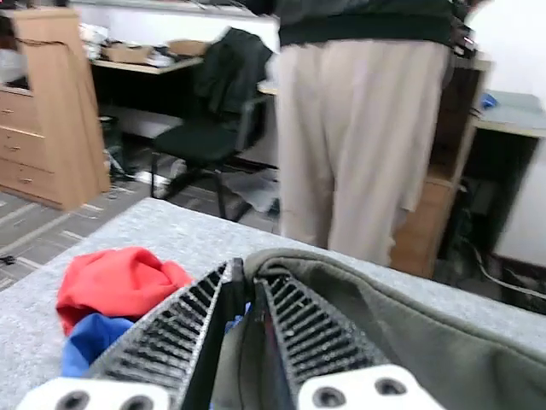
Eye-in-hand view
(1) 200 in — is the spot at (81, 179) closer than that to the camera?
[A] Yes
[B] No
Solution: [A] Yes
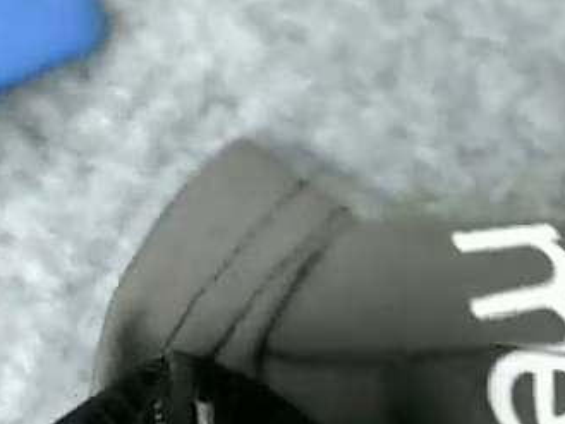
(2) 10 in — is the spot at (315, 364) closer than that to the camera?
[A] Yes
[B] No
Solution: [A] Yes
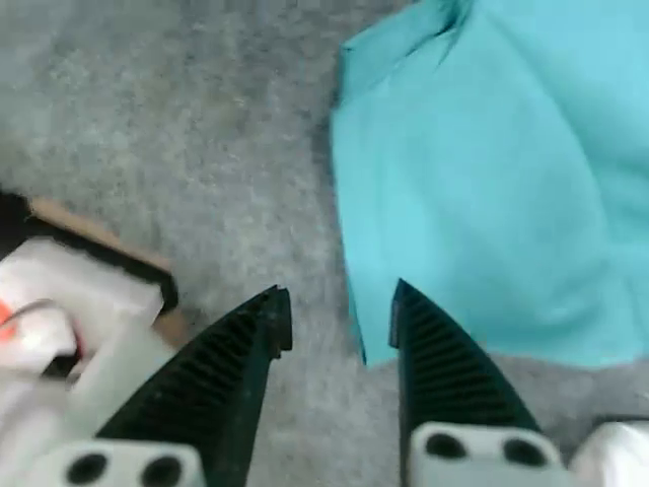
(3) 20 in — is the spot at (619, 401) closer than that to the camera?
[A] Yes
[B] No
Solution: [A] Yes
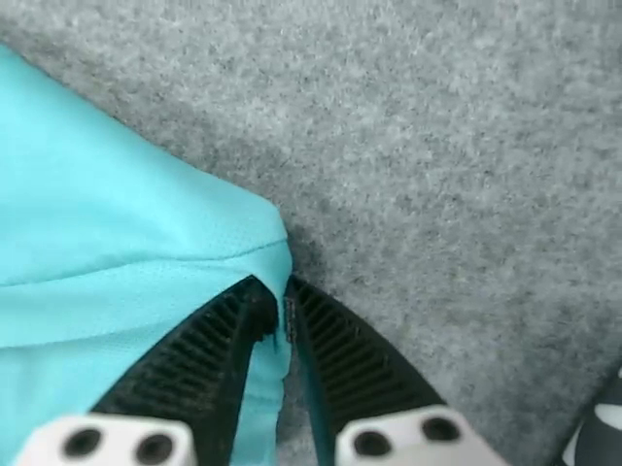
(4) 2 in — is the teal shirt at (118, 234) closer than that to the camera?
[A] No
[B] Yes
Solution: [A] No
